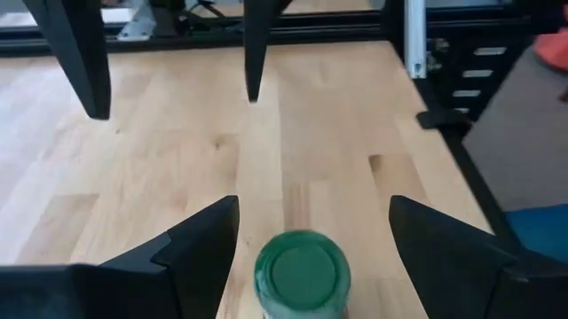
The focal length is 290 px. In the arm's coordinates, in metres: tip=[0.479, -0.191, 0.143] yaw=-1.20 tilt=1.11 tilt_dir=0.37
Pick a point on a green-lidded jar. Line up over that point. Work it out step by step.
Green-lidded jar: pixel (303, 275)
Spot straight below the gripper: (307, 255)
Offset right in the image ≈ -0.003 m
Offset up in the image ≈ -0.008 m
Image right, in the arm's axes = (cos(yaw), sin(yaw)) = (cos(-1.20), sin(-1.20)) = (0.362, -0.932)
Image up, in the arm's axes = (-sin(yaw), cos(yaw)) = (0.932, 0.362)
Move = offset right × image right + offset up × image up = -0.003 × (0.362, -0.932) + (-0.008) × (0.932, 0.362) = (-0.009, 0.000) m
Goal = tip + move = (0.479, -0.191) + (-0.009, 0.000) = (0.470, -0.191) m
Distance to move = √((-0.009)² + 0.000²) = 0.009 m
Lined up before moving (within 0.02 m)? 0.009 < 0.02, so yes
